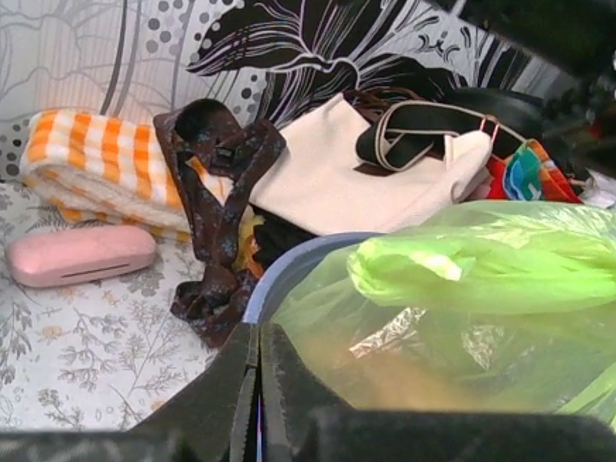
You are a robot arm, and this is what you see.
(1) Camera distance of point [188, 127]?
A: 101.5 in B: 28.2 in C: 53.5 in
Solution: B
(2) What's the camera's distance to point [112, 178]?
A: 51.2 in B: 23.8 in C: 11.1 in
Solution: B
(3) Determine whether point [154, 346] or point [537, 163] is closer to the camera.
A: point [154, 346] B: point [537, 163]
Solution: A
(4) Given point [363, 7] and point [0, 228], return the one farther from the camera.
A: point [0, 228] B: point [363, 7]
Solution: B
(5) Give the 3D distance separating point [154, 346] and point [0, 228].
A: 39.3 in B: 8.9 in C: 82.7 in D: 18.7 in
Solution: B
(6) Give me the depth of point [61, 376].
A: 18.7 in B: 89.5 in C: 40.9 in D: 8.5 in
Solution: A
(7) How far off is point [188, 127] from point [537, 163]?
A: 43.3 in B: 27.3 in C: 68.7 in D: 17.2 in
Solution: D
